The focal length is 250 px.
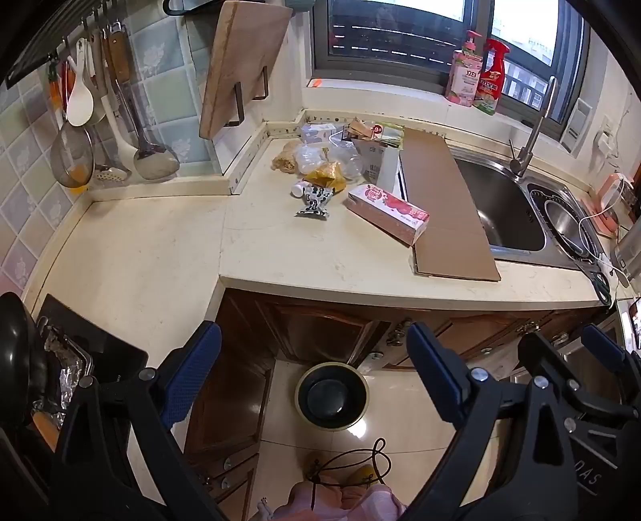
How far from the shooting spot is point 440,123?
589 millimetres

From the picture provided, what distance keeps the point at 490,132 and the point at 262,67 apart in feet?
2.226

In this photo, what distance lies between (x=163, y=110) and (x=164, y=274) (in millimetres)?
278

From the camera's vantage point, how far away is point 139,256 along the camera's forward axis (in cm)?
37.0

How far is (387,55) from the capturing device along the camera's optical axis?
1.879 ft

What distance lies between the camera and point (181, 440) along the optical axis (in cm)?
21.5

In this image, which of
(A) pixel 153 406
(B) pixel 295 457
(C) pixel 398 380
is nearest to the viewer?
(A) pixel 153 406

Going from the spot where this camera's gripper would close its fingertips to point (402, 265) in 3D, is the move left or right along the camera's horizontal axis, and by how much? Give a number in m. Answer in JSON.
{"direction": "right", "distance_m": 0.130}

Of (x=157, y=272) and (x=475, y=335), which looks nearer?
(x=157, y=272)

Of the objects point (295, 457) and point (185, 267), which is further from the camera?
point (295, 457)

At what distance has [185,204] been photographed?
0.444 m

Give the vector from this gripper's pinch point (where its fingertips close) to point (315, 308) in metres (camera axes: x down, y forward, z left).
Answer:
(0.059, 0.282, -0.002)

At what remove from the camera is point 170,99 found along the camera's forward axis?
295 millimetres

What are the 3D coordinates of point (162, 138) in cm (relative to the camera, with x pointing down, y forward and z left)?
(-21.0, 35.5, 27.9)

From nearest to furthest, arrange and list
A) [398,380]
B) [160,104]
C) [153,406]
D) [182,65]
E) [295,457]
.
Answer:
[153,406]
[182,65]
[160,104]
[295,457]
[398,380]

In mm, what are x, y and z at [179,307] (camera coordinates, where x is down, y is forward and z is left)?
(79, 314, 195)

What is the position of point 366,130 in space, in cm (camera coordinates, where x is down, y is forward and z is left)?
(-23.0, 42.2, -9.7)

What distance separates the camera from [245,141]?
0.501 m

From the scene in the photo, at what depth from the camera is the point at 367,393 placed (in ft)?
2.206

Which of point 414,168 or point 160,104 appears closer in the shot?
point 160,104

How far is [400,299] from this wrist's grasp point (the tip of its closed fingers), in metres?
0.237

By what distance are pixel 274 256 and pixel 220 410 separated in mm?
349

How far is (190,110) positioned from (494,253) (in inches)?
22.62

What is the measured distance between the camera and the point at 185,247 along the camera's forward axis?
14.93 inches

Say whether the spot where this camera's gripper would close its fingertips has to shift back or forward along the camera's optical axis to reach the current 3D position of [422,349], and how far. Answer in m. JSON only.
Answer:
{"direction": "back", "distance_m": 0.042}

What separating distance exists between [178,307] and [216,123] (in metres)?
0.280

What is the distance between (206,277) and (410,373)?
3.006 feet
